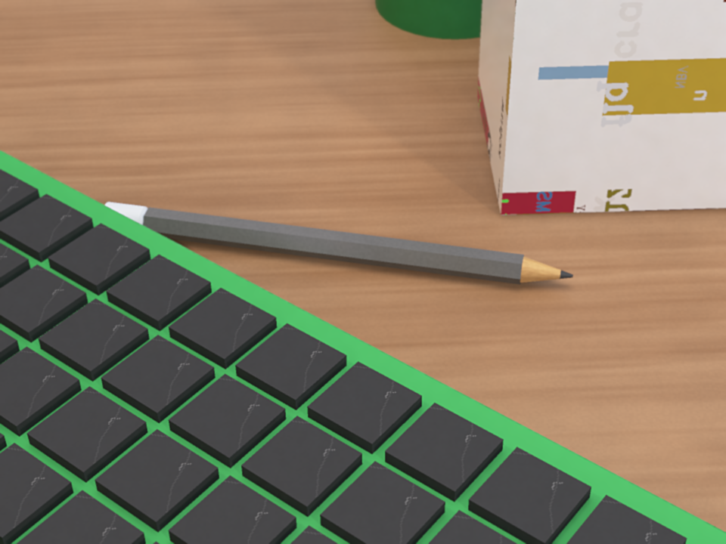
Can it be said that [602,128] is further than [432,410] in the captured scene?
Yes

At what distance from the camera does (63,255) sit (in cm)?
27.9

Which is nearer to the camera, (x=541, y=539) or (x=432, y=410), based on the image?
(x=541, y=539)

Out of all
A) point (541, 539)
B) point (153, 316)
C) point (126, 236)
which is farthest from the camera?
point (126, 236)

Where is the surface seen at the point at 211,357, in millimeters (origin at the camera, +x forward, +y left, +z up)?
(256, 31, -18)

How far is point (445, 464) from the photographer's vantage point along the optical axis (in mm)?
230

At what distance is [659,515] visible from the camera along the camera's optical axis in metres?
0.224

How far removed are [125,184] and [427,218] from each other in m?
0.081

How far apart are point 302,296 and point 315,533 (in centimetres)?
8.5

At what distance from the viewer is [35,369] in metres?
0.251

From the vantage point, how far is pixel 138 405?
0.245m

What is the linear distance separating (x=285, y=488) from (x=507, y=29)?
12.6cm

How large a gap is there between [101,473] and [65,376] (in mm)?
25

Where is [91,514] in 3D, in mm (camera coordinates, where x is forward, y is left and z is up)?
(222, 49, -43)

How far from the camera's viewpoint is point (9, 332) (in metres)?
0.264

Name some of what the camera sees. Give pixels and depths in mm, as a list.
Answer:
- pencil (342, 245): 298 mm

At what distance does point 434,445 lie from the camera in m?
0.234

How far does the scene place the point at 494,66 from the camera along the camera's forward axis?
319mm
